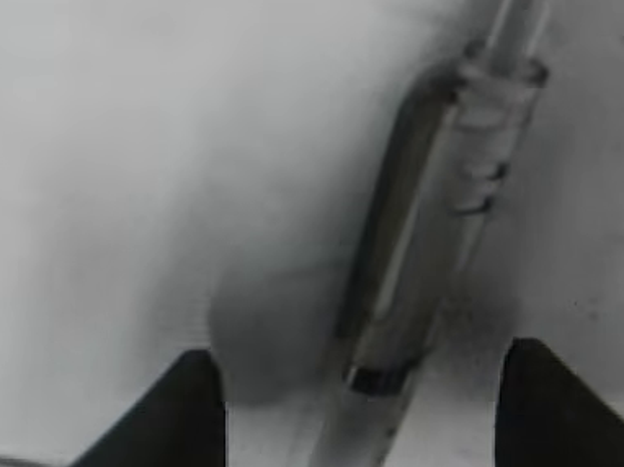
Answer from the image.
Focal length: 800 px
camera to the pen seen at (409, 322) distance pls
Approx. 11.7 centimetres

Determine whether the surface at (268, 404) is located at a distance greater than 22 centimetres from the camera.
Nope

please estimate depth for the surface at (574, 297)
Approx. 12.0 centimetres

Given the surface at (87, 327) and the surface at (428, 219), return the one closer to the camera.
The surface at (428, 219)

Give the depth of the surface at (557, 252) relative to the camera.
Approx. 11.6 centimetres

